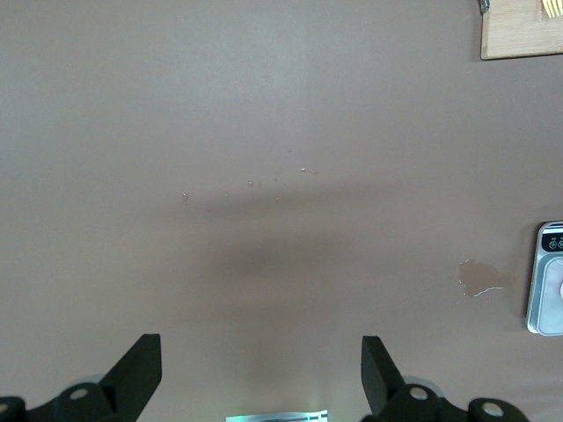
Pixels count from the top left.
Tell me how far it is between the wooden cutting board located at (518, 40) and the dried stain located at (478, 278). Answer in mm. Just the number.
370
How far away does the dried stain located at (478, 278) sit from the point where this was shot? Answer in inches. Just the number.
22.8
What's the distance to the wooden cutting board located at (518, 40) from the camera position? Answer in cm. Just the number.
48.3
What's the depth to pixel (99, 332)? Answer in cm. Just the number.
58.6
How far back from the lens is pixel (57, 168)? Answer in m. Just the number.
0.512
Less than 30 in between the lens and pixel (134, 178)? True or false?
true
